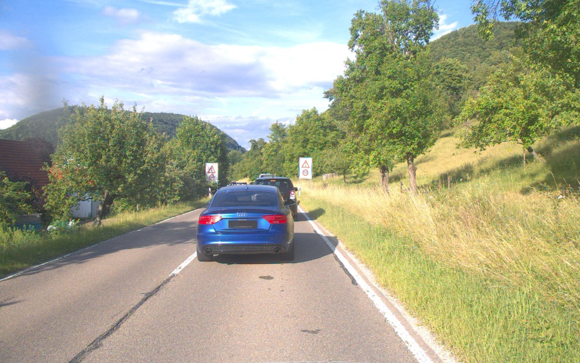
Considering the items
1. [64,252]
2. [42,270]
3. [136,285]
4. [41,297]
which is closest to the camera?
[41,297]

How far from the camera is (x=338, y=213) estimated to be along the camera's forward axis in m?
19.3

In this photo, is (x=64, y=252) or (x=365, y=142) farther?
(x=365, y=142)

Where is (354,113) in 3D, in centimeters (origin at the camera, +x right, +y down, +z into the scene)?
(332, -334, 2573)

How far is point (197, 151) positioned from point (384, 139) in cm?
3549

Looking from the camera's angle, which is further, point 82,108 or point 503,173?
point 82,108

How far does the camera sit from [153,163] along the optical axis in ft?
84.8

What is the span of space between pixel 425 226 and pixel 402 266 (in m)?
2.34

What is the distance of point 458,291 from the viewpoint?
6.04 metres

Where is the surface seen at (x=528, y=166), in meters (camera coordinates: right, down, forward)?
(9.99, -0.60, 20.75)

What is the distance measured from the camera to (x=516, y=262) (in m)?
6.63

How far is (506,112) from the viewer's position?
2012 cm

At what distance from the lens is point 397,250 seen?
31.5ft

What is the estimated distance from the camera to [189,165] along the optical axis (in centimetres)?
4824

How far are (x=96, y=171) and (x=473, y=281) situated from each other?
2231 centimetres

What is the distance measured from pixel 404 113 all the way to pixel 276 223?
46.3 feet

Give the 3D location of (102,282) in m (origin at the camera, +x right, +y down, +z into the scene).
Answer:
(-2.90, 1.49, 7.73)

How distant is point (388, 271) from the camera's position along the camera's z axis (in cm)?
786

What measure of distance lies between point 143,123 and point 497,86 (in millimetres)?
17892

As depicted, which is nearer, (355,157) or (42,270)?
(42,270)

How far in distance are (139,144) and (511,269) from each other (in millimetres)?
23555

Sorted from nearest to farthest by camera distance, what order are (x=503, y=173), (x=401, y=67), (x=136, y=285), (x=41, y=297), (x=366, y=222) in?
(x=41, y=297) → (x=136, y=285) → (x=366, y=222) → (x=401, y=67) → (x=503, y=173)

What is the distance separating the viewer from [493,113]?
22.4m
